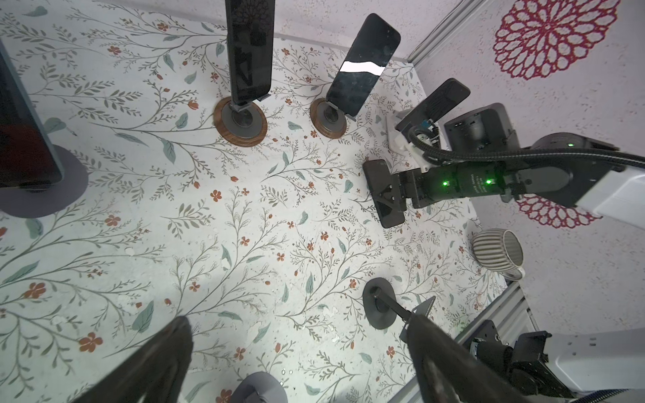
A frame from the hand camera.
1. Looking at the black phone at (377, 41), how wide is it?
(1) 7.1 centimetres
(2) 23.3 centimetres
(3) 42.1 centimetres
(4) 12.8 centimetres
(1)
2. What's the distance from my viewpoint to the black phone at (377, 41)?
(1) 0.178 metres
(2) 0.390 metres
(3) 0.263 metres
(2)
